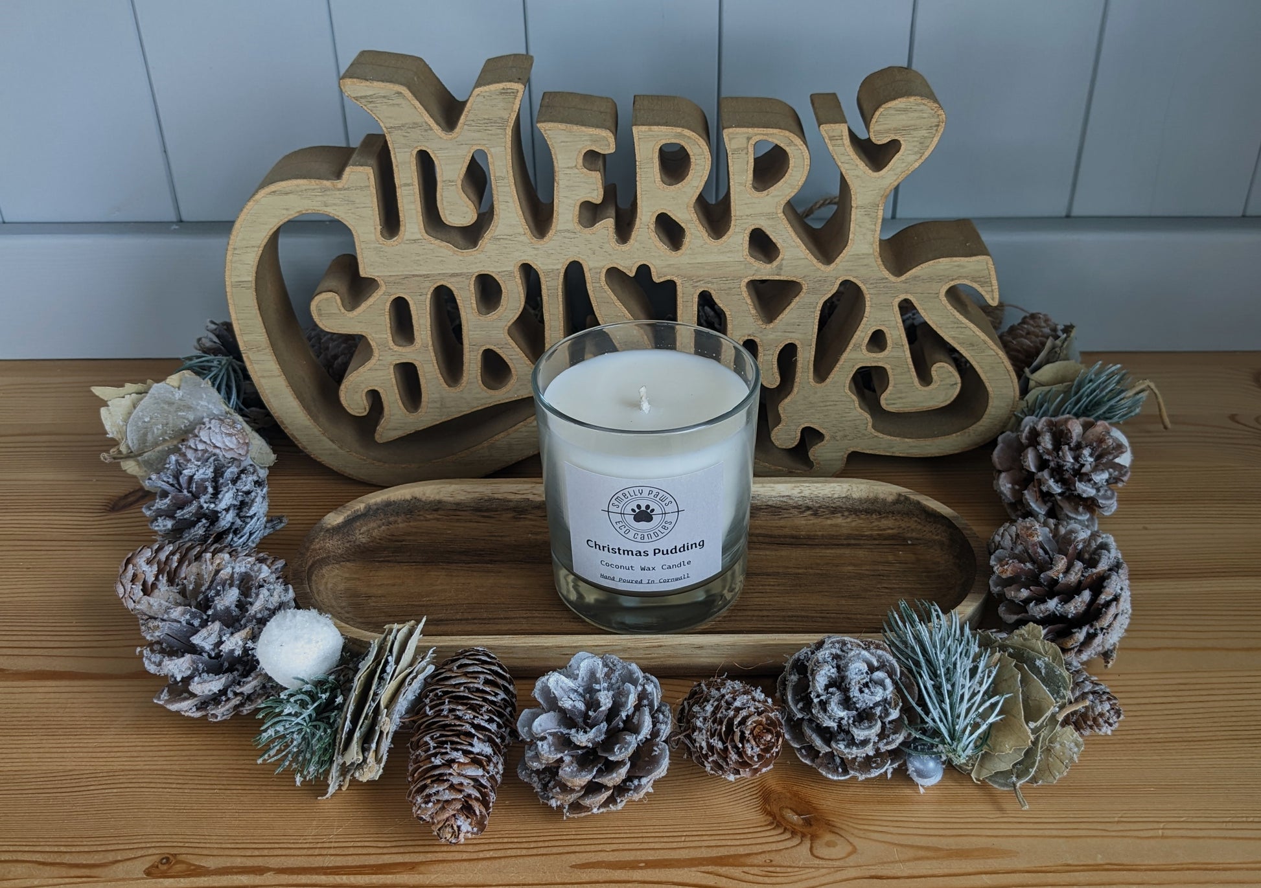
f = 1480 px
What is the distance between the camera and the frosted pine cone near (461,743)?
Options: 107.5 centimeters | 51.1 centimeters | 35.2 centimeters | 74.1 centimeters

51.1 centimeters

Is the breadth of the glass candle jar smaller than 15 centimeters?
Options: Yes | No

Yes

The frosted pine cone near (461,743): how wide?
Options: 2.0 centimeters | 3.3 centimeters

3.3 centimeters

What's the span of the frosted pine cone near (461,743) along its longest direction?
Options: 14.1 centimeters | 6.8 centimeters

6.8 centimeters

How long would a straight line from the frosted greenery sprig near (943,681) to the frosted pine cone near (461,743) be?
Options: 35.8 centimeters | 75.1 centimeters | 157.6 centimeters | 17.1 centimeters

17.1 centimeters

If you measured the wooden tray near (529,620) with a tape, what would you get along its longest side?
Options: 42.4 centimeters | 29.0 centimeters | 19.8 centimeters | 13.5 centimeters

29.0 centimeters

